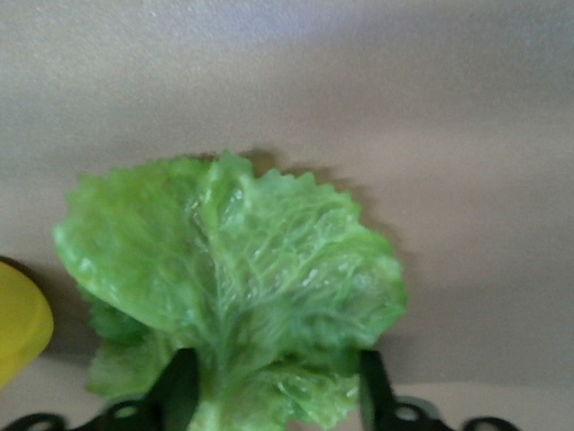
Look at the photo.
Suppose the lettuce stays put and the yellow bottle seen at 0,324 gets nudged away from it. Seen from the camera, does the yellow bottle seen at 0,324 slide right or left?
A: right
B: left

B

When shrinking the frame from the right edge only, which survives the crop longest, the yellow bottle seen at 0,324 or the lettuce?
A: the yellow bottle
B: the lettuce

A

